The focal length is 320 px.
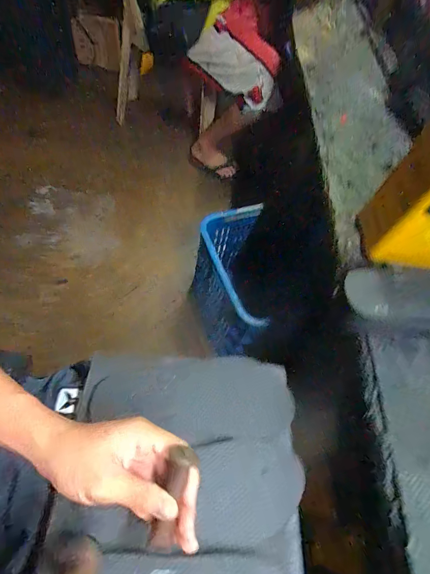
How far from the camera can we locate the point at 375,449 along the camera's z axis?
37.3 cm

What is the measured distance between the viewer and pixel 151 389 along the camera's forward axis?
1.313 feet

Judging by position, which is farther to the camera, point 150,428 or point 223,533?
point 223,533

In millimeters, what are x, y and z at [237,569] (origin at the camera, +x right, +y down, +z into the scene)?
(23, 288, 322)

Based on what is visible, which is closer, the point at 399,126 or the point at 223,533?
the point at 223,533

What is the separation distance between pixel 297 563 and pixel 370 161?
0.702m

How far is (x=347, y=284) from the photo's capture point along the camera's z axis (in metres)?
0.420

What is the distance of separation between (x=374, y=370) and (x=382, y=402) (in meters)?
0.039

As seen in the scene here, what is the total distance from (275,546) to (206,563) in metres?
0.074

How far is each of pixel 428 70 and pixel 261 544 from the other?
0.930 m

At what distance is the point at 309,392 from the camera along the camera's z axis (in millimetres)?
434

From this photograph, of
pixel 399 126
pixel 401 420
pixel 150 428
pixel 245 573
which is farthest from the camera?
pixel 399 126

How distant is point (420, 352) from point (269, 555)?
1.017 feet

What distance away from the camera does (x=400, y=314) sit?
0.414 m

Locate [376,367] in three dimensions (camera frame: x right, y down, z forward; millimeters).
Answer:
(212, 106, 415)

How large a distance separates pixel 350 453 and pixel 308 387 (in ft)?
0.295

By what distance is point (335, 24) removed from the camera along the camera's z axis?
93.6 centimetres

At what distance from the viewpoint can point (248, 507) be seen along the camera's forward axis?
1.147ft

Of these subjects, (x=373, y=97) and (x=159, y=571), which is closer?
(x=159, y=571)

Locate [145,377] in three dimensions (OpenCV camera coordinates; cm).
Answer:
(-9.1, 11.8, 41.0)

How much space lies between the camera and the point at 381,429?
1.255 ft

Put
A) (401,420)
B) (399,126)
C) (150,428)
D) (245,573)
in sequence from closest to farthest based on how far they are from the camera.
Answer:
(150,428)
(245,573)
(401,420)
(399,126)

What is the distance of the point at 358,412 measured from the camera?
1.318 feet
